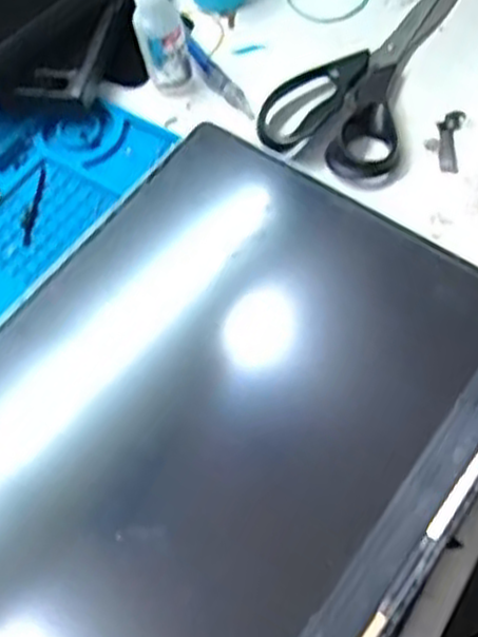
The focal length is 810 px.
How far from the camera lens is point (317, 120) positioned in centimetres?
45.5

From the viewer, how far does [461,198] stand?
1.383ft

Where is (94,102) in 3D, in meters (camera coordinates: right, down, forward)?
(-0.081, -0.123, 0.471)

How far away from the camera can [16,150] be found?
1.502 feet

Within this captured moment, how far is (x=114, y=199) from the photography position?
446mm

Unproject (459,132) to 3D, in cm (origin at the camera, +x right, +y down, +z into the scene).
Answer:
(12.2, -10.4, 43.9)

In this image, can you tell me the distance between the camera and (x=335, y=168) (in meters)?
0.435

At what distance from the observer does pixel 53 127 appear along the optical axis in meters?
0.466

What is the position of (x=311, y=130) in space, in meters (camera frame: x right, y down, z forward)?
(0.041, -0.106, 0.452)

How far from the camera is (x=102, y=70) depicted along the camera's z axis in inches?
19.16

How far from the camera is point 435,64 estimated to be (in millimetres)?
473

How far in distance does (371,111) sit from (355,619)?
0.871ft

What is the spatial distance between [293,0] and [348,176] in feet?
0.501

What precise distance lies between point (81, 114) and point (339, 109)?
0.144 meters

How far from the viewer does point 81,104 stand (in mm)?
459

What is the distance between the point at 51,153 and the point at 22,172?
19 millimetres
